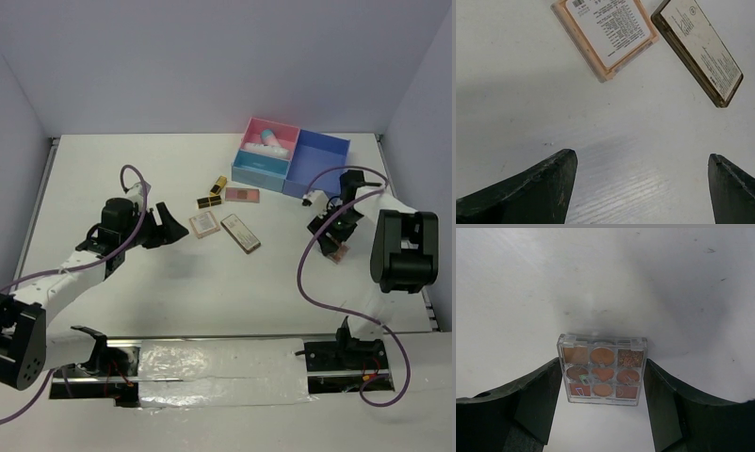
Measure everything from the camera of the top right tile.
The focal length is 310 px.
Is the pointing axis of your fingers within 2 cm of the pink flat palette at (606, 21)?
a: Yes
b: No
b

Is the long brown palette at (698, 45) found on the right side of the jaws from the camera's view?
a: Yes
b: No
a

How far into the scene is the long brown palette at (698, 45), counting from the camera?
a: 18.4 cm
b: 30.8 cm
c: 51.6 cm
b

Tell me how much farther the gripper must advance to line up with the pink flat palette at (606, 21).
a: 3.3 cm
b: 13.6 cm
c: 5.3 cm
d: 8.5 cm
b

